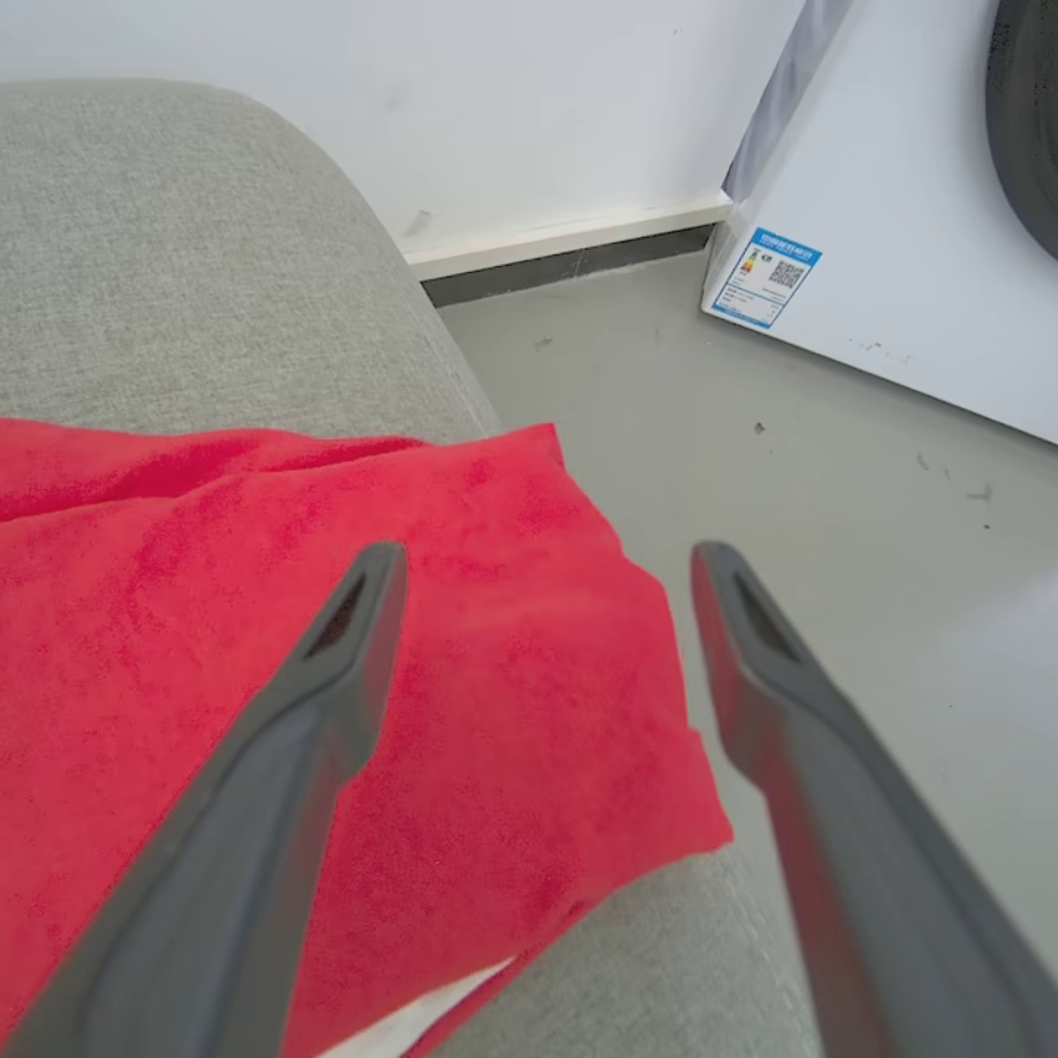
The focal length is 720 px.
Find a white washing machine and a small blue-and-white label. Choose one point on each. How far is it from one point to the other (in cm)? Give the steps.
White washing machine: pixel (923, 338), depth ≈ 79.3 cm
Small blue-and-white label: pixel (764, 278), depth ≈ 76.7 cm
Gap across the image ≈ 19.6 cm
Depth gap = 79.3 - 76.7 = 2.6 cm
Straight-line distance = √(gap across the image² + depth gap²) = √(19.6² + 2.6²) = 19.8 cm
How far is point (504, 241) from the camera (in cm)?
72.8
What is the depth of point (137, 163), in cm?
27.7
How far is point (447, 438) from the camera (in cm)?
24.2
